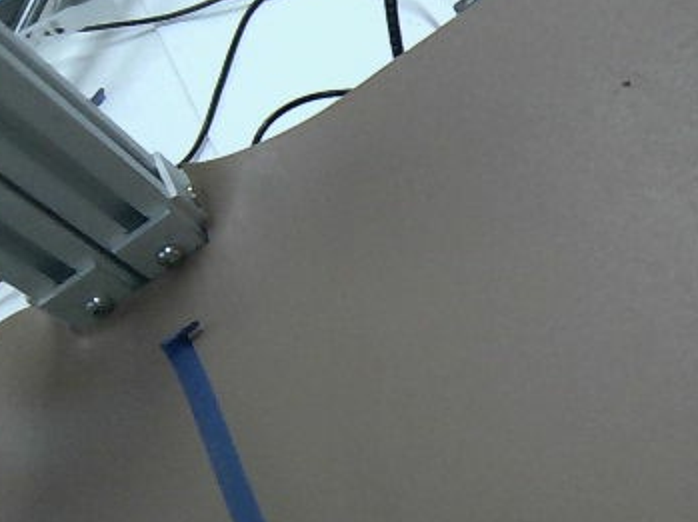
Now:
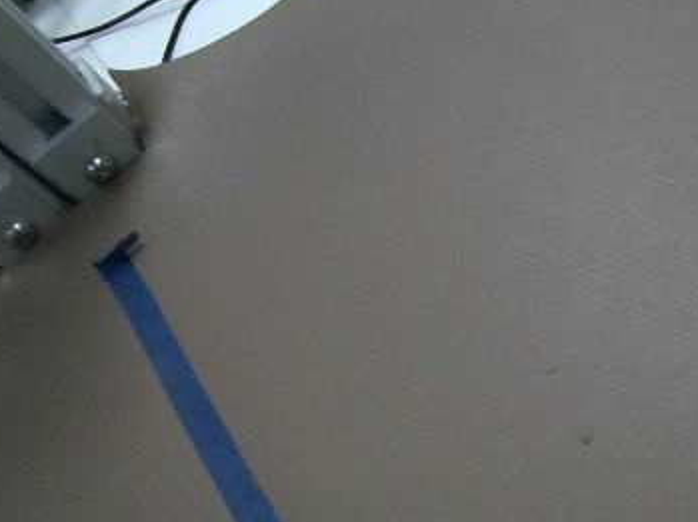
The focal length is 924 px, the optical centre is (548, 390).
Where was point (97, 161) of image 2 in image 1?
[167, 250]
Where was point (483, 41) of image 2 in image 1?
[510, 186]
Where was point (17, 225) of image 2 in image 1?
[96, 299]
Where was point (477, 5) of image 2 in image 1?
[509, 147]
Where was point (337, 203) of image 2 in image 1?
[370, 323]
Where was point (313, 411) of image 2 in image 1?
[335, 518]
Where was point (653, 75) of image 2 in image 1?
[649, 257]
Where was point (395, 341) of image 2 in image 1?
[407, 468]
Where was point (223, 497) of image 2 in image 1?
out of view
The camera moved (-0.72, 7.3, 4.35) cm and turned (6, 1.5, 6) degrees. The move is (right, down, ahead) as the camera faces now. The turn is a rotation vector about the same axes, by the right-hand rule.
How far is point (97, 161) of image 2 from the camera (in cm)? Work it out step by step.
In image 1: (167, 250)
Lens distortion: small
Corrected for the turn = (167, 250) rotated by (-6, -1.5, -6) degrees = (134, 388)
Parallax in y = 388 - 161 = 227 px
Pixels from centre = 388 - 390 = -2 px
Depth = (focal length * move down - pixels from centre * move ahead) / parallax = (924 * 7.3 - (-2) * 4.35) / 227 = (6745.2 - (-8.7)) / 227 = 6753.9 / 227 = 29.8 cm
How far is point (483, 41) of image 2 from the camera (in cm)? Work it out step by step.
In image 1: (510, 186)
Lens distortion: small
Corrected for the turn = (510, 186) rotated by (-6, -1.5, -6) degrees = (471, 291)
Parallax in y = 291 - 41 = 250 px
Pixels from centre = 291 - 390 = -99 px
Depth = (focal length * move down - pixels from centre * move ahead) / parallax = (924 * 7.3 - (-99) * 4.35) / 250 = (6745.2 - (-430.65)) / 250 = 7175.85 / 250 = 28.7 cm
